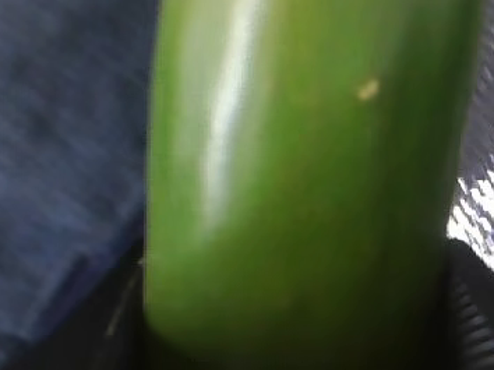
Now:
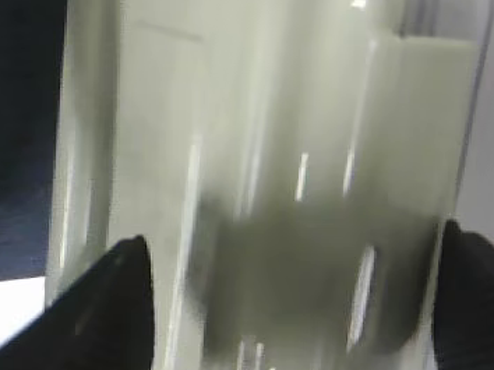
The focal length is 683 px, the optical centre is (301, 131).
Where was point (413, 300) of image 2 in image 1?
moved
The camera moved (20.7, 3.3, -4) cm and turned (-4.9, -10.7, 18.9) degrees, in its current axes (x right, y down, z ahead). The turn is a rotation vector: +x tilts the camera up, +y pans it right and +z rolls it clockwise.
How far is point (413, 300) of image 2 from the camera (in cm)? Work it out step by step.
Match in image 1: it moved, so can't triangulate
Depth by eye ≈ 11.9 cm
